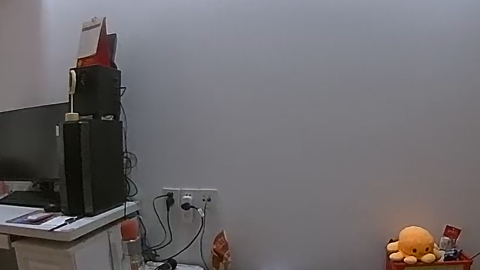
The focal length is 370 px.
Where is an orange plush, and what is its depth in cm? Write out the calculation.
Location: (414, 247)
Endpoints: (413, 226), (415, 263)
Size in the image = √((415 - 413)² + (263 - 226)²) = 37 px
True size ≈ 13.9 cm
Distance from the camera = focal length · true size / size in the image = 370 · 13.9 / 37 = 139.0 cm
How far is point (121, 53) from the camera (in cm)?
150.2
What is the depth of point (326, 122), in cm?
146.7
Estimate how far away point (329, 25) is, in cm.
142.0
